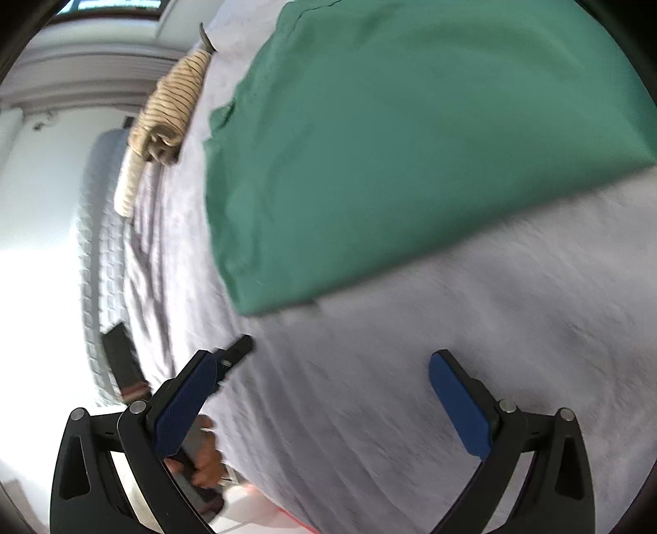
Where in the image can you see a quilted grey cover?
[98, 267]

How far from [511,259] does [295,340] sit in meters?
0.166

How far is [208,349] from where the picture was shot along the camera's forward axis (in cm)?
39.0

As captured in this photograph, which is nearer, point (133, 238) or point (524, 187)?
point (524, 187)

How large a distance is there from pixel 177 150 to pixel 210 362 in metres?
0.783

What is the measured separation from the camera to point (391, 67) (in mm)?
117

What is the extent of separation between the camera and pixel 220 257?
0.887 feet

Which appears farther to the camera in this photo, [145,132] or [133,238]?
[133,238]

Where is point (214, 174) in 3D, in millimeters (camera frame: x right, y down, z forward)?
(-133, -131, 274)

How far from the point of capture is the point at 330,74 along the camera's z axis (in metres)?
0.156

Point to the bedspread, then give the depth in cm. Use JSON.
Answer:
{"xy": [390, 349], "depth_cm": 13.3}

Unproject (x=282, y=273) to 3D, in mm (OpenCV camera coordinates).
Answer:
(-31, -5, 197)

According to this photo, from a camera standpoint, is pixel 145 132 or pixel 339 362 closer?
pixel 339 362

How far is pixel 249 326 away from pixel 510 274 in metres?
0.255

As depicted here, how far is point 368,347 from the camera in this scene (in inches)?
5.72

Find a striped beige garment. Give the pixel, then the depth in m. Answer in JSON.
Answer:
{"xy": [172, 110], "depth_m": 0.500}

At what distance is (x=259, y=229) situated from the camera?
22.2 cm

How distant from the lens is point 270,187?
20.9 centimetres

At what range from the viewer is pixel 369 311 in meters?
0.145

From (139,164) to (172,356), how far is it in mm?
729
